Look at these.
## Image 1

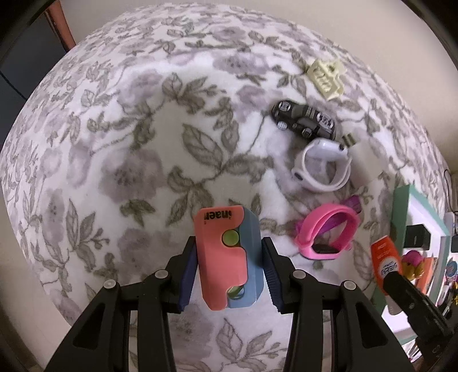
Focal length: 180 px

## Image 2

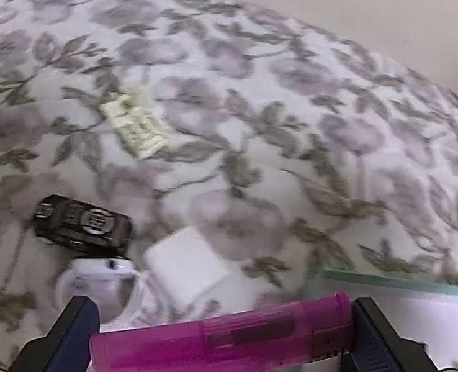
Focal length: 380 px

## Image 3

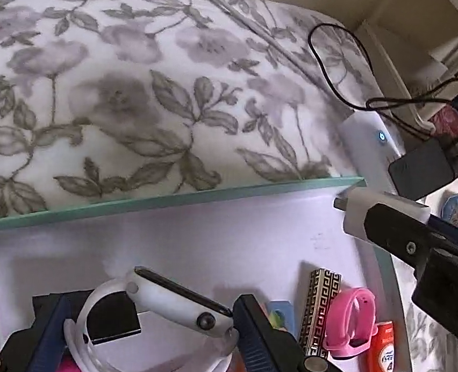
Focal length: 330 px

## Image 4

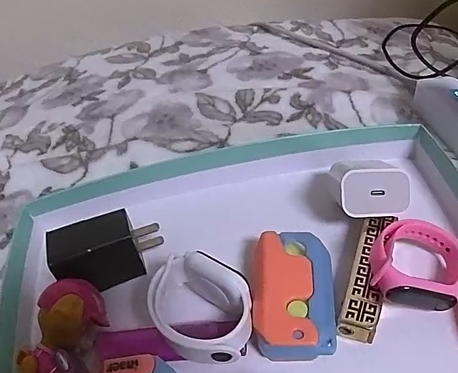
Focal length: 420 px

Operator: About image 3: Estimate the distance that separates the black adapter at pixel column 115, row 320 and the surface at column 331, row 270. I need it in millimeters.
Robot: About 178 millimeters.
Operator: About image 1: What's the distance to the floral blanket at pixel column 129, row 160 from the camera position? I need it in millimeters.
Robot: About 152 millimeters.
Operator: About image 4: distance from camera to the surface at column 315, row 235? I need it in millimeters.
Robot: About 256 millimeters.
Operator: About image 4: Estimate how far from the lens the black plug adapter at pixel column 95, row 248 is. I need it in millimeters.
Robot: About 222 millimeters.
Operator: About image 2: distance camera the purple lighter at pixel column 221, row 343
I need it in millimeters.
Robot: About 103 millimeters.
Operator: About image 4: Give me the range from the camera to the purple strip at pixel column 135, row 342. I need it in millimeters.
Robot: About 206 millimeters.
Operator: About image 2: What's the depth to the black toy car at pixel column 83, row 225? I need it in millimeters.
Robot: About 232 millimeters.
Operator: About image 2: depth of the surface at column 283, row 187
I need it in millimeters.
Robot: About 307 millimeters.
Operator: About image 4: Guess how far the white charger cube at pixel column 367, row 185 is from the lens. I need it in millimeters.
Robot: About 230 millimeters.
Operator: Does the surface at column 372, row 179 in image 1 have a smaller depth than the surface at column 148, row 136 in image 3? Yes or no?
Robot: Yes.
